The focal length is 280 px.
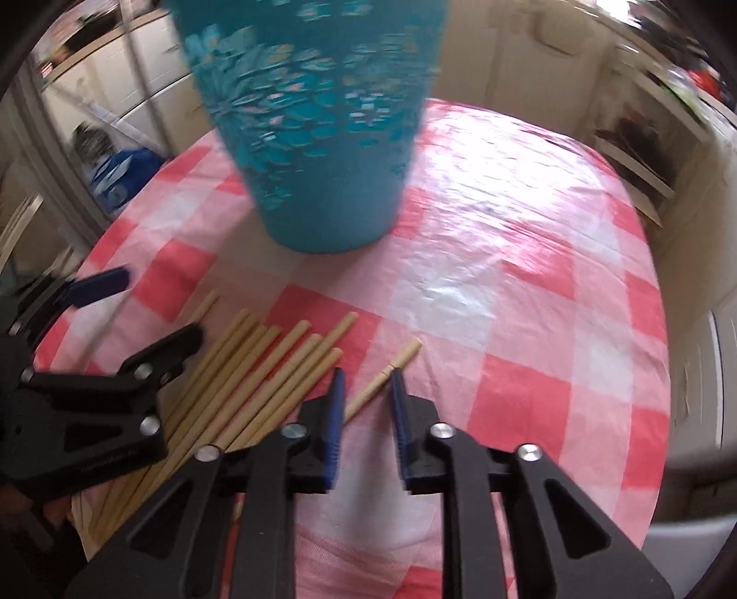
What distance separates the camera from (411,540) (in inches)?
3.60

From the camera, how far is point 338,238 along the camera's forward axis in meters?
0.154

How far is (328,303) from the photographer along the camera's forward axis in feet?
0.490

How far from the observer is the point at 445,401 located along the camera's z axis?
0.124m

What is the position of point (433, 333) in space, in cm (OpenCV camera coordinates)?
(3.2, 1.2, 14.1)

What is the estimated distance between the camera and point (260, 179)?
115mm

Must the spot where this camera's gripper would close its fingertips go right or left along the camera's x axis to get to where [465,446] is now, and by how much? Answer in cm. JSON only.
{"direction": "right", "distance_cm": 2.6}

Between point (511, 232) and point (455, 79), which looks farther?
point (455, 79)

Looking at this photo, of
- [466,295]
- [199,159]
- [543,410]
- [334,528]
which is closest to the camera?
[334,528]

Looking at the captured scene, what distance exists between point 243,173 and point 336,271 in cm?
7.5

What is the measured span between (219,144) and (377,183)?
0.223 meters

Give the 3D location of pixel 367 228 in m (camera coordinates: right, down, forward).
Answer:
(-0.001, -0.045, 0.155)

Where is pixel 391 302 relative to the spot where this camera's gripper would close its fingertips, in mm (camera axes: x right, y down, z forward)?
(11, -40, 21)

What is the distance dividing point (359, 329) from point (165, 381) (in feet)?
0.324

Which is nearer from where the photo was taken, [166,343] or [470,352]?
[166,343]

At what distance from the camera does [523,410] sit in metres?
0.120

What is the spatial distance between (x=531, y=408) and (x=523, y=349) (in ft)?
0.106

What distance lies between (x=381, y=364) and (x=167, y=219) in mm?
206

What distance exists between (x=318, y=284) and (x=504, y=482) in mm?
130

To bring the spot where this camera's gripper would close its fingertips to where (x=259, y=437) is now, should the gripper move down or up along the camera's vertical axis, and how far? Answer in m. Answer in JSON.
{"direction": "down", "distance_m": 0.022}

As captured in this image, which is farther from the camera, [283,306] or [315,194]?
[283,306]

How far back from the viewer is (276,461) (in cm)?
6.3

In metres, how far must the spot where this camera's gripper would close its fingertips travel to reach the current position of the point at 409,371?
0.019

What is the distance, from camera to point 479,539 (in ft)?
0.129

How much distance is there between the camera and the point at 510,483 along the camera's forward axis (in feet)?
0.197

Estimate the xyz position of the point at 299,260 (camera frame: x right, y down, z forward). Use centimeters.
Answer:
(-4.2, -2.9, 16.3)

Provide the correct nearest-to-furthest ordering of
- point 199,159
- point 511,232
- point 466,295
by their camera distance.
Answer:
point 466,295
point 511,232
point 199,159
